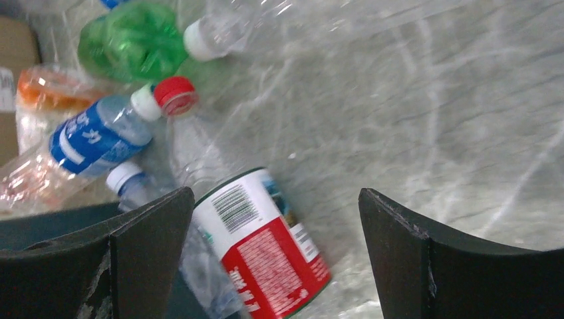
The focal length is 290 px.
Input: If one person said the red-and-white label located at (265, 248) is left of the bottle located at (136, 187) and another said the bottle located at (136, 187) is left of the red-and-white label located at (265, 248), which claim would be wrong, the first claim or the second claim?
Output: The first claim.
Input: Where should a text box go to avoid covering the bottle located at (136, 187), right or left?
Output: Right.
